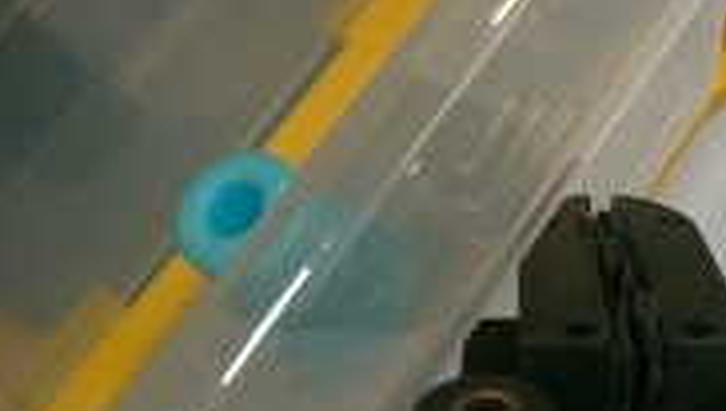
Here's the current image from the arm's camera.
[request] From the camera, how far is the point at 700,405?
[reply] 8 cm.
[request] I want to know how far the point at 700,405 is from the point at 536,317.
[reply] 2 cm.
[request] Checking: how far is the point at 536,317 from my camera right now?
[reply] 9 cm.
[request] From this vantage point, how far off is the point at 604,393?
[reply] 8 cm.
[request] What's the range from the camera to the point at 720,321?
[reply] 8 cm.
